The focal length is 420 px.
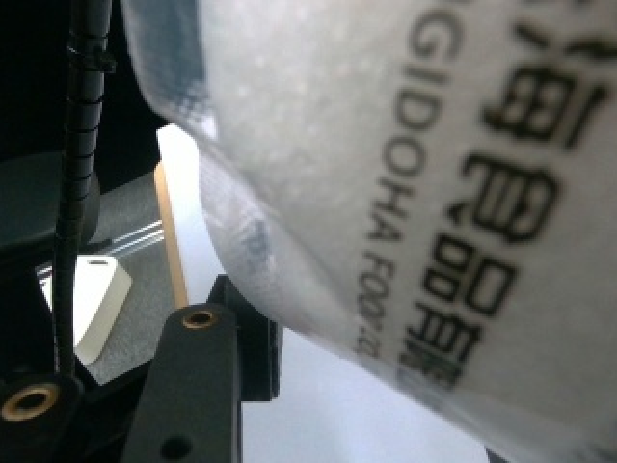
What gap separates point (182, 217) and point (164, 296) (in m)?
0.881

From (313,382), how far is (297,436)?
0.98 inches

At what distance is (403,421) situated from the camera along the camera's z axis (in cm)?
18.1

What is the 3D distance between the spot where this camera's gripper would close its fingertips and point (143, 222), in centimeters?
124.2

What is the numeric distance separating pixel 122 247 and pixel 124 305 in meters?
0.203

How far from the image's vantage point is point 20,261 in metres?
0.207

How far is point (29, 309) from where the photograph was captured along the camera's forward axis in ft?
0.795

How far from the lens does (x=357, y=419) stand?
186 millimetres

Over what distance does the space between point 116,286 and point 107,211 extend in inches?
13.40

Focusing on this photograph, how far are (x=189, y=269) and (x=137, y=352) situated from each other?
87.1 cm

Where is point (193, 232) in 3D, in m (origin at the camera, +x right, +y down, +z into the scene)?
(-0.078, 0.001, 0.283)

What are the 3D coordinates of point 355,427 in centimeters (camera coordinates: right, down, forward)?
(2.1, 8.7, 18.5)

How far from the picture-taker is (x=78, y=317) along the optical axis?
3.327 feet

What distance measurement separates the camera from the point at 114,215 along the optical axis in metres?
1.300

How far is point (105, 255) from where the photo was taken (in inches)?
48.16

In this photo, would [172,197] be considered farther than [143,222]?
No

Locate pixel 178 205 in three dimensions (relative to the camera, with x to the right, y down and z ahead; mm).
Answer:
(-95, -19, 304)

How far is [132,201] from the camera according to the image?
1326 millimetres

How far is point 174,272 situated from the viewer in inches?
10.45

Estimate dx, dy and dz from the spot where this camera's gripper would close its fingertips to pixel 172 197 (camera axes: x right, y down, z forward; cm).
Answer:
(-11.0, -3.4, 19.9)

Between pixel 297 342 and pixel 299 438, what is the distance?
4.6 cm
